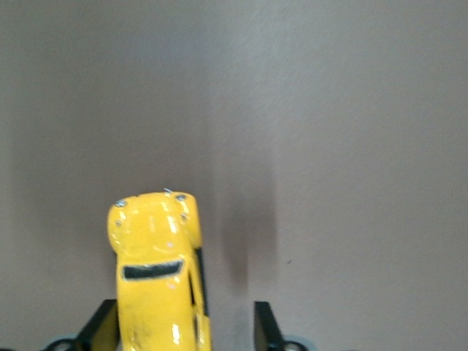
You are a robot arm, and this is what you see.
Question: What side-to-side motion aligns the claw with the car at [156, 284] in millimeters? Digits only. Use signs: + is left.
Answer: 11

